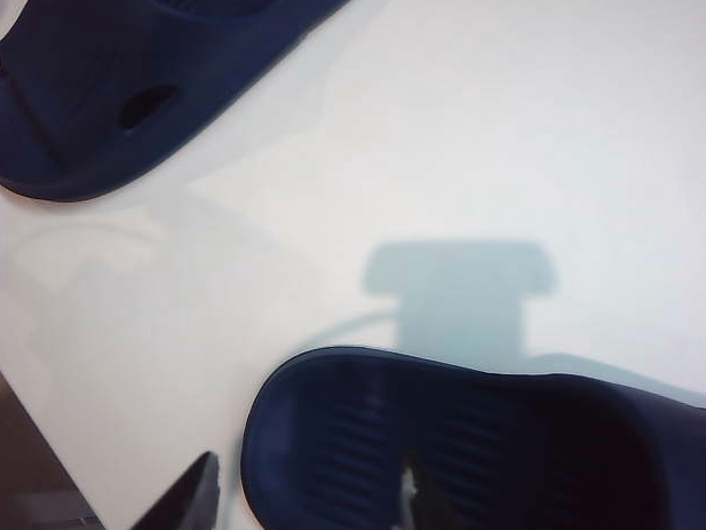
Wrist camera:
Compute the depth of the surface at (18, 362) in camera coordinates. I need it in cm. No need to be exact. Roughly 29 cm.
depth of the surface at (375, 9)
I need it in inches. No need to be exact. Roughly 12 in.
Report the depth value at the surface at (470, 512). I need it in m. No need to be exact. Roughly 0.20 m.
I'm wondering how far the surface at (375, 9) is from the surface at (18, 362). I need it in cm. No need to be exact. Roughly 28 cm.
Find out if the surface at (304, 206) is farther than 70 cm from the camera No.
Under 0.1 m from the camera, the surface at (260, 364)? No.
